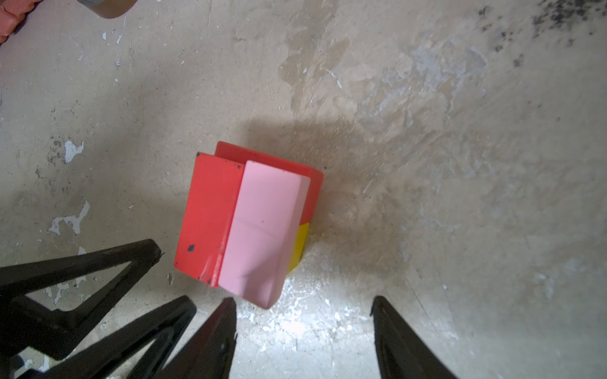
Input: In the real world, how long is the pink block near [272, 192]? No need to be exact.
Output: around 6 cm
Input: What distance separates the red block near [218, 172] from the camera? No need to be exact.
Output: around 11 cm
Input: How far apart are the red block near [218, 172] and the pink block near [272, 192] in real space, point to point? No need to be exact.
Output: around 3 cm
Input: How broad is the pink block near [272, 192]? No need to be exact.
Output: around 3 cm
Input: Please tell me the depth of the pink block near [272, 192] as seen from the camera. No need to be exact.
Output: around 10 cm
